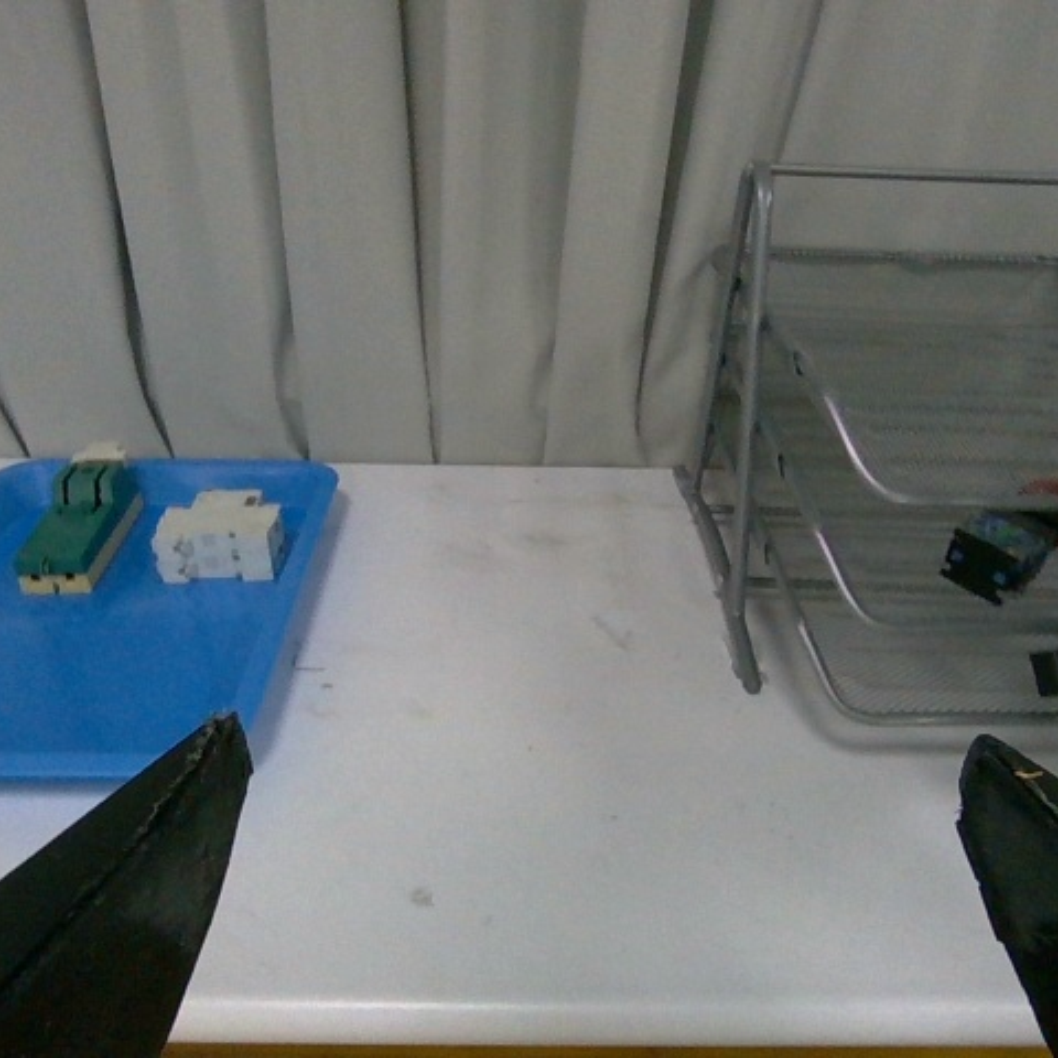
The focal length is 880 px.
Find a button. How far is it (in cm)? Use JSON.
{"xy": [1010, 547], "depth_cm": 38.6}
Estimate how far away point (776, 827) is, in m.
0.423
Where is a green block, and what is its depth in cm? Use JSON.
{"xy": [80, 530], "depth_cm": 58.6}
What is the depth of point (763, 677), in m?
0.515
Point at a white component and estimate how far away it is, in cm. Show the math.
Location: (219, 538)
Edge pixels: (152, 537), (282, 534)
Apparent size = sqrt((282 - 152)^2 + (537 - 534)^2) = 130 px
Physical size ≈ 8.2 cm
Depth = focal length * physical size / apparent size = 880 * 8.2 / 130 = 55.5 cm
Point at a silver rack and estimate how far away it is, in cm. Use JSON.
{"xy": [862, 441], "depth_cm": 37.6}
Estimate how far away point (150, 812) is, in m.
0.080
